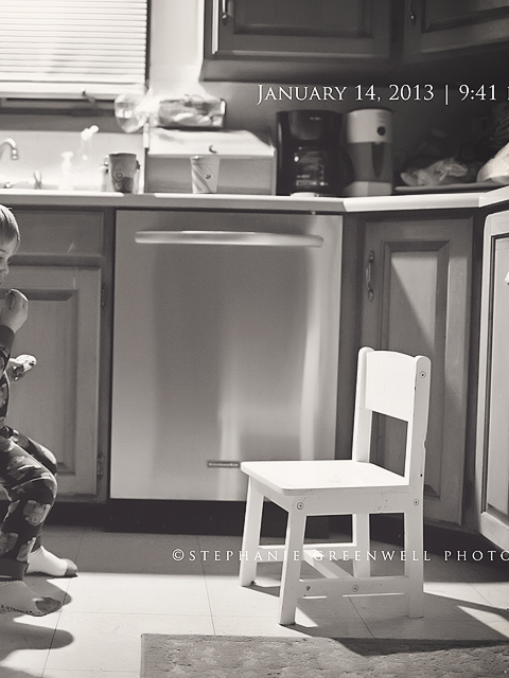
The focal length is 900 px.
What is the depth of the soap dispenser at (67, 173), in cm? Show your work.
Opposite edges: (66, 151), (66, 190)
Physical size ≈ 12.5 cm
Apparent size = 190 - 151 = 39 px
Distance from the camera = focal length · physical size / apparent size = 900 · 12.5 / 39 = 288.5 cm
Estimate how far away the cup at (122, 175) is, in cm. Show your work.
Opposite edges: (124, 152), (124, 193)
Physical size ≈ 11.5 cm
Apparent size = 193 - 152 = 41 px
Distance from the camera = focal length · physical size / apparent size = 900 · 11.5 / 41 = 252.4 cm
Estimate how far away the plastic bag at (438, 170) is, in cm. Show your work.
Opposite edges: (400, 177), (468, 168)
Physical size ≈ 20.3 cm
Apparent size = √((468 - 400)² + (177 - 168)²) = 69 px
Distance from the camera = focal length · physical size / apparent size = 900 · 20.3 / 69 = 264.8 cm
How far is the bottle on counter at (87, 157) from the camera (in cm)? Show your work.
Opposite edges: (87, 127), (87, 190)
Physical size ≈ 19.9 cm
Apparent size = 190 - 127 = 63 px
Distance from the camera = focal length · physical size / apparent size = 900 · 19.9 / 63 = 284.3 cm
